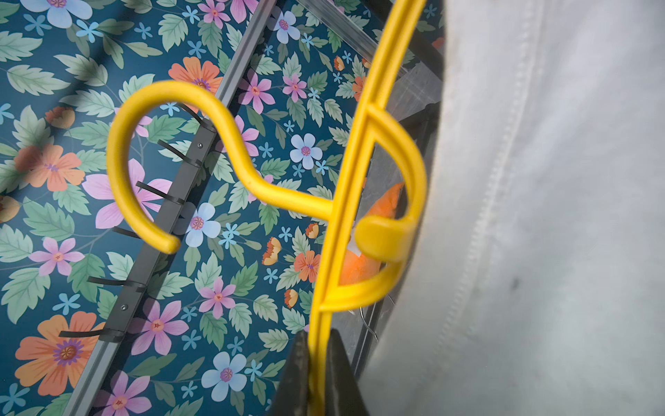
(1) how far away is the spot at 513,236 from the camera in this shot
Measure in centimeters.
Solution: I'd estimate 6.3 centimeters.
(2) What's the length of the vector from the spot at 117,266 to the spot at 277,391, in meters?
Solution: That's roughly 0.494 meters.
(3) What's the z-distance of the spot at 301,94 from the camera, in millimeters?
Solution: Maybe 602 millimeters.
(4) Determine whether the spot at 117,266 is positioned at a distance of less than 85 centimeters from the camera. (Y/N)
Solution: Y.
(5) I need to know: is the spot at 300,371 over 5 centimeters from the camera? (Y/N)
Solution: Y.
